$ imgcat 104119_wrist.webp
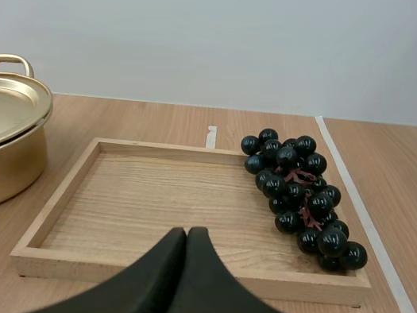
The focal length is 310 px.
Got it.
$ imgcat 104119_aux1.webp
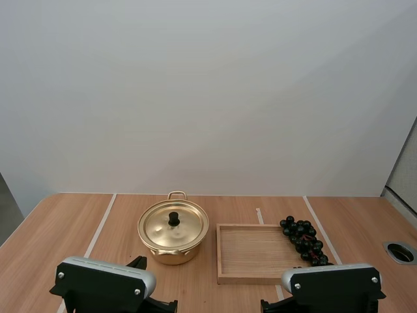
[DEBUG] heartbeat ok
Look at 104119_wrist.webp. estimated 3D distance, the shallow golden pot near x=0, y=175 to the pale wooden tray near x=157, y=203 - 0.136 m
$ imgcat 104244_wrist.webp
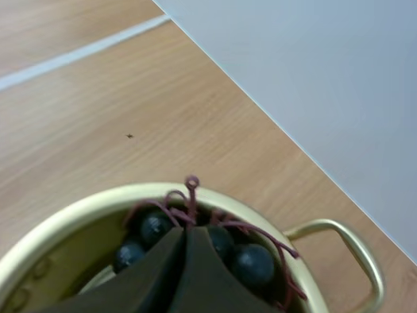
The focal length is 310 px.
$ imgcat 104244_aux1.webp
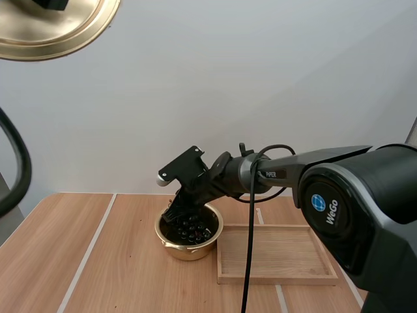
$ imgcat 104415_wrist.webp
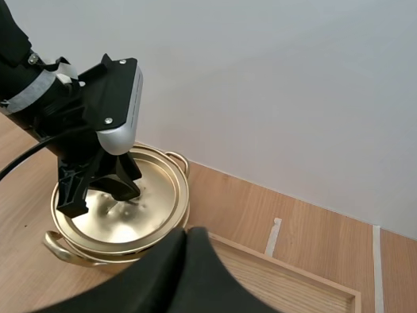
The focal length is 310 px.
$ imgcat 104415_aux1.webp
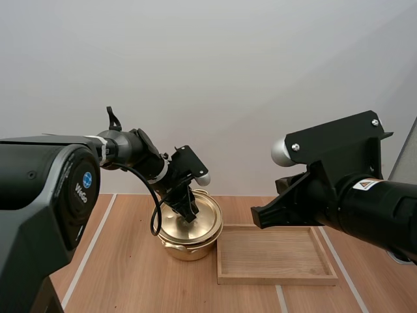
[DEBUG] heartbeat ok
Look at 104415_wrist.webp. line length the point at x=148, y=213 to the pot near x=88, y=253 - 0.083 m
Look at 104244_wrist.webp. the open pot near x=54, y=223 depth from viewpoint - 0.149 m
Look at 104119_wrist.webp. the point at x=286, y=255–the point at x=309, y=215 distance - 0.038 m
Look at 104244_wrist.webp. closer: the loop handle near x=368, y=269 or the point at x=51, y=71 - The loop handle near x=368, y=269
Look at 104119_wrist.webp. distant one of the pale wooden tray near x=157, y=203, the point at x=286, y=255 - The pale wooden tray near x=157, y=203
